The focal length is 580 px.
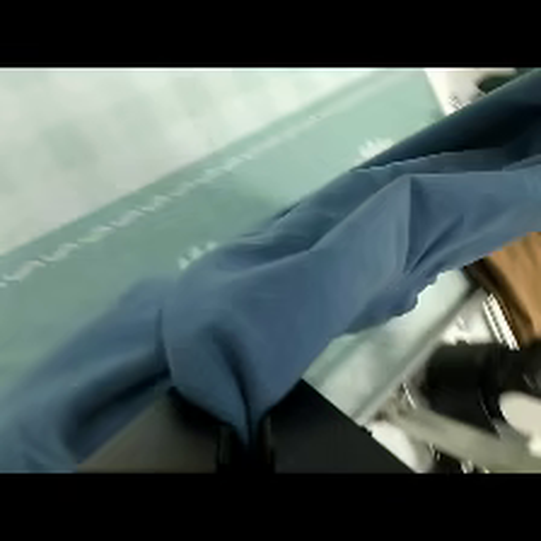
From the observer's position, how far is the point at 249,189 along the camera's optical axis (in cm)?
61.1

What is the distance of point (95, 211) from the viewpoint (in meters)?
0.506

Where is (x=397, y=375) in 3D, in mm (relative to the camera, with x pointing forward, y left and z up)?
(684, -171, -113)

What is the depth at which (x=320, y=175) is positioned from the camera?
2.217 ft

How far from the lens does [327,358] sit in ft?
2.066

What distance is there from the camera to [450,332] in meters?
0.757

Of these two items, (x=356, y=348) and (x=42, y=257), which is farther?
(x=356, y=348)

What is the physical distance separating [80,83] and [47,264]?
177mm

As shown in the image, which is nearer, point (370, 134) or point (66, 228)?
point (66, 228)

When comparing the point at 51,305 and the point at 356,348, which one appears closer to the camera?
the point at 51,305

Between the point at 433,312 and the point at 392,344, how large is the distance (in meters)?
0.093

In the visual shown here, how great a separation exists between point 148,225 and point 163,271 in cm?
4.4

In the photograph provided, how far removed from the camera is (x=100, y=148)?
52.4 centimetres

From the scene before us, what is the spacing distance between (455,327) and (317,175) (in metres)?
0.281

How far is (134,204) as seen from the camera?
0.529 m

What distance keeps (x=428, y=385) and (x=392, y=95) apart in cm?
38.6

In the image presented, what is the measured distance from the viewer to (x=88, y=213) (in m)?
0.502

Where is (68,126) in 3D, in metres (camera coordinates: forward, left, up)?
(0.511, 0.162, 0.135)

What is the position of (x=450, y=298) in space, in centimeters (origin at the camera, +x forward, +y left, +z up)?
(77.4, -26.4, -2.4)

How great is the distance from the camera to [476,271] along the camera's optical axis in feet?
2.565

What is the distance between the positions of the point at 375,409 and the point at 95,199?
0.375m
